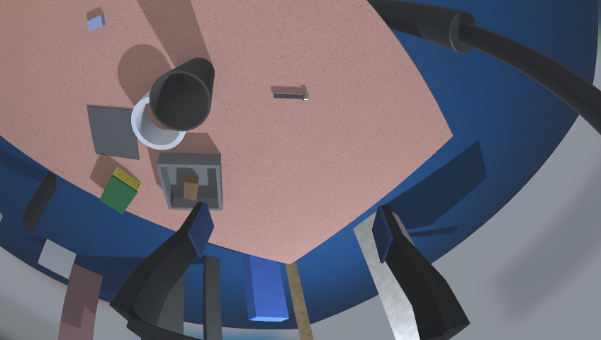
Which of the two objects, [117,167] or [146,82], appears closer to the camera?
[146,82]

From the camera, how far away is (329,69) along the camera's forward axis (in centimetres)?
34.4

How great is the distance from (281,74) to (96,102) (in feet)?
1.112

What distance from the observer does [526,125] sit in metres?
1.572

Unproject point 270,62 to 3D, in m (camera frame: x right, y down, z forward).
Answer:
(-0.046, -0.164, 0.319)

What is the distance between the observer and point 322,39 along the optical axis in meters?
0.308

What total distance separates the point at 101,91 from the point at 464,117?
1.883 m

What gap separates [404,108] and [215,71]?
1.179 feet

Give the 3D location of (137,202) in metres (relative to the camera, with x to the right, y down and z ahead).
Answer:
(-0.386, 0.078, 0.441)

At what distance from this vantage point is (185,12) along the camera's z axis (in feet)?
0.778

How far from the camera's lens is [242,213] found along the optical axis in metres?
0.529

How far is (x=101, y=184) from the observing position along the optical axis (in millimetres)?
383

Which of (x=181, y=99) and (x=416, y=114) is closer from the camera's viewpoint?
(x=181, y=99)

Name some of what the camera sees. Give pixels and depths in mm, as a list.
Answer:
- sponge (120, 190): 369 mm
- block (191, 187): 414 mm
- tile (113, 132): 317 mm
- bolt (293, 96): 355 mm
- cup (183, 95): 287 mm

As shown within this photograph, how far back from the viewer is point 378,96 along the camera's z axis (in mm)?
393

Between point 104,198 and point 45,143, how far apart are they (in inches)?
8.11

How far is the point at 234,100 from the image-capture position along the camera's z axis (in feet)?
1.137

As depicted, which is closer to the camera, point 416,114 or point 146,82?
point 146,82
